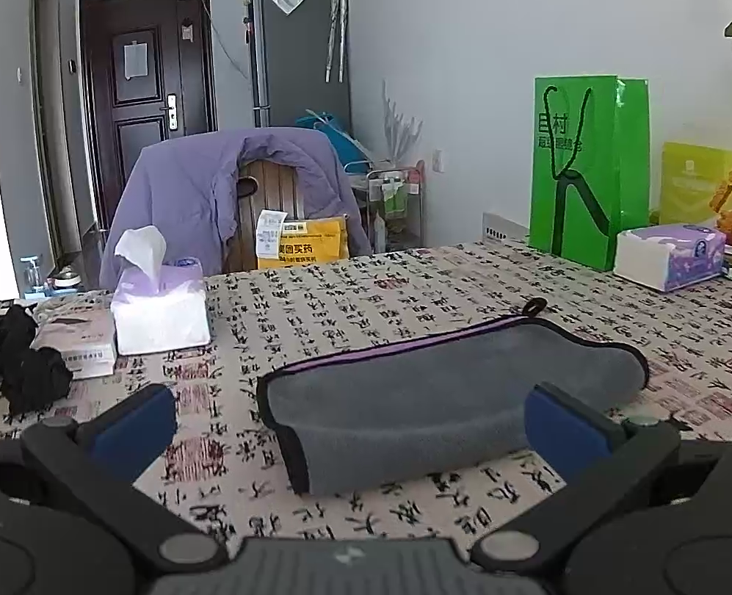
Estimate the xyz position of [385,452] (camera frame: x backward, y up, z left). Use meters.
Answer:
(-0.345, -0.100, -0.013)

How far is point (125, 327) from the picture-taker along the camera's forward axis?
1.709 feet

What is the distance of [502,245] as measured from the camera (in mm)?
866

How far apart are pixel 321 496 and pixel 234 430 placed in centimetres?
10.7

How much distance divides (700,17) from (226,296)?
953 millimetres

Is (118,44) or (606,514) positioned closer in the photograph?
(606,514)

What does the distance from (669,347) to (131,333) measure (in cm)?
54.5

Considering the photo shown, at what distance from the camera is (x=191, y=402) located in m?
0.450

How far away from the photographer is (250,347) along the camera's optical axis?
551 mm

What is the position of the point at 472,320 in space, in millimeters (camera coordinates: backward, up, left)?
(-592, -26, -116)

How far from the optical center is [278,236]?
994 millimetres

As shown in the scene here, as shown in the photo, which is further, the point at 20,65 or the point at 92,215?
the point at 92,215

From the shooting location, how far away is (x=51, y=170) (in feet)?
11.609

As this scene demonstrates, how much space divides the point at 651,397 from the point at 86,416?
0.479m

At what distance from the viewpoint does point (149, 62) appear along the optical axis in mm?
4229

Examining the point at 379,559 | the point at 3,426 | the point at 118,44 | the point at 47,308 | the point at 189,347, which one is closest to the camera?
the point at 379,559

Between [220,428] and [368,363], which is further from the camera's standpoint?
[368,363]

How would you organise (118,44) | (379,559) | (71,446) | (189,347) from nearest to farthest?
1. (379,559)
2. (71,446)
3. (189,347)
4. (118,44)

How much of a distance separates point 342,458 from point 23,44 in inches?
134.62

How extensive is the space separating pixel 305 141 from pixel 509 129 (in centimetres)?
73.2

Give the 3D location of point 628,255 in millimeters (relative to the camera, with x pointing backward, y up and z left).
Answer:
(-666, 51, -347)

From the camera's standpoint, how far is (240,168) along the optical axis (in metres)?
1.126

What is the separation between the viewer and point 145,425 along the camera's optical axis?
11.4cm
